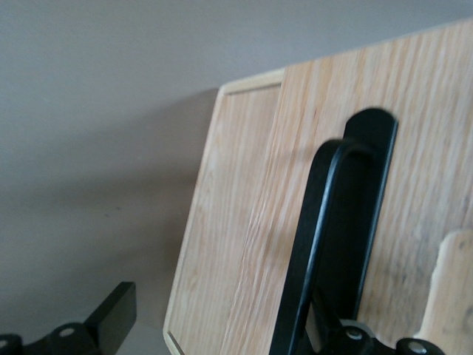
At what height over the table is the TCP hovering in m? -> 0.207 m
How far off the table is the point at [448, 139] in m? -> 0.281 m
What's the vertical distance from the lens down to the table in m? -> 0.341 m
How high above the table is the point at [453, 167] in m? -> 0.286 m
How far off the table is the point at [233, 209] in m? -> 0.099 m
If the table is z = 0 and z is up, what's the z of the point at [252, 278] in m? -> 0.167 m
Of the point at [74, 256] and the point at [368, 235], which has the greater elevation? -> the point at [368, 235]
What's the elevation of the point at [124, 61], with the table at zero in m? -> 0.000 m
